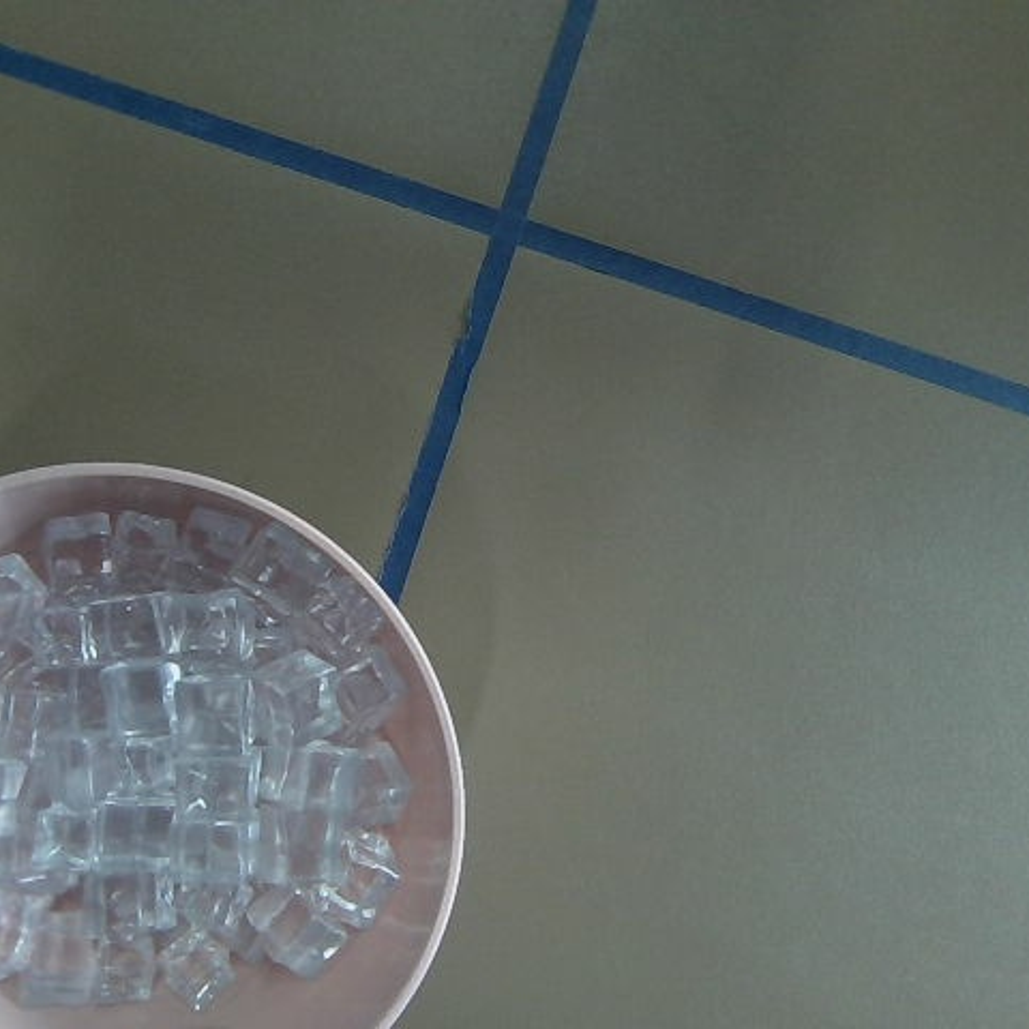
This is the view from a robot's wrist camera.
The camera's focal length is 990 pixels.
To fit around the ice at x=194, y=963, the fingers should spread 24 millimeters.
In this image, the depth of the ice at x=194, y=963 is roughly 339 millimeters.
